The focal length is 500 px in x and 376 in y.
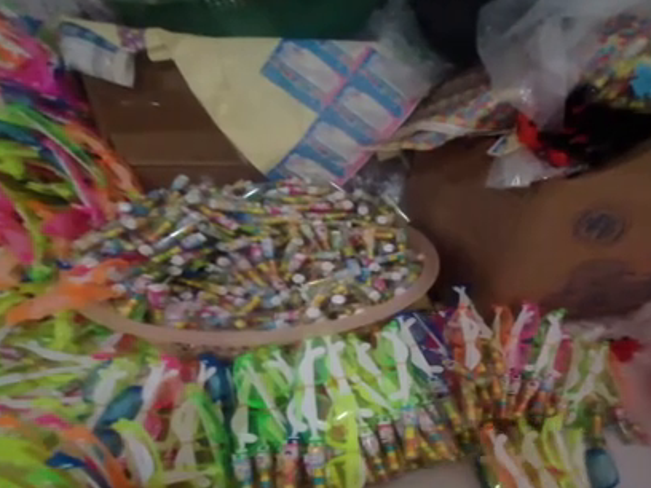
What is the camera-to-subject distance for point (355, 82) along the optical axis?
2.334ft

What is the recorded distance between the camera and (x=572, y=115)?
1.842 feet

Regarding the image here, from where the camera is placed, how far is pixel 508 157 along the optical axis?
0.571 metres

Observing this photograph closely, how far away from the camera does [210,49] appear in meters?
0.687

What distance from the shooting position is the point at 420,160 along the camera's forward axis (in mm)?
748

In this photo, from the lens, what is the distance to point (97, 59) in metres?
0.681

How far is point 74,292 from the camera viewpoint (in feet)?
1.713

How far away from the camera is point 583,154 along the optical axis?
0.510 meters

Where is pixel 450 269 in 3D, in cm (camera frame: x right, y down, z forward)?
(16.6, 4.1, 67.2)

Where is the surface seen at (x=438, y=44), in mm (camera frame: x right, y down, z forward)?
(148, -302, 715)

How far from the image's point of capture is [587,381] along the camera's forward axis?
0.484m

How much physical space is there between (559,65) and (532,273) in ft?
0.815

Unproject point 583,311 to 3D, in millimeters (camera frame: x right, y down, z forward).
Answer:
(322, 100, 584)
